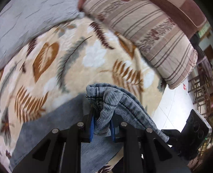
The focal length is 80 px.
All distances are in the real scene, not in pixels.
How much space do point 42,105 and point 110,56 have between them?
0.276 m

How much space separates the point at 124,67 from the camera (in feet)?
0.929

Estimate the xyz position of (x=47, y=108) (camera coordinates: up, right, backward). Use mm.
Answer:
(-60, -158, -180)

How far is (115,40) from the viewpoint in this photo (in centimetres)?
32.4

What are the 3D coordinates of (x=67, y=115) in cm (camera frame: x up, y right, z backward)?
(-6.7, -8.8, -16.8)

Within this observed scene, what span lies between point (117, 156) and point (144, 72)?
301mm

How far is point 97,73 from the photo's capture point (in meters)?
0.256

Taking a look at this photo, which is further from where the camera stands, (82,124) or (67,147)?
(82,124)

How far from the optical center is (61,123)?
0.511 feet

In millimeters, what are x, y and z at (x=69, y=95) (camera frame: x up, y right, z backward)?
(-23, -100, -208)

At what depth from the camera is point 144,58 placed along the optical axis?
320 mm

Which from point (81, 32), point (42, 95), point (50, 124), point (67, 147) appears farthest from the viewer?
point (81, 32)

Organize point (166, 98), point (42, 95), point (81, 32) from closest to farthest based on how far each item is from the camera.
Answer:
point (42, 95) → point (81, 32) → point (166, 98)

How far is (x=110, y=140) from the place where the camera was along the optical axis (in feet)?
0.531

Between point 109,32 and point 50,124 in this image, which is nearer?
point 50,124

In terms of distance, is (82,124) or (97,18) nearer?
(82,124)

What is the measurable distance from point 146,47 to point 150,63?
7.1cm

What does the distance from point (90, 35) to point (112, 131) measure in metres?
0.360

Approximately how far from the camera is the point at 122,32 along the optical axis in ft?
1.021

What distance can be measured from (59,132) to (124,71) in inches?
10.16

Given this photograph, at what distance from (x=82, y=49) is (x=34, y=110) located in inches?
10.31

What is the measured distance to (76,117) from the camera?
0.172 meters

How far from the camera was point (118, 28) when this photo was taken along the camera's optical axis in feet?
1.023
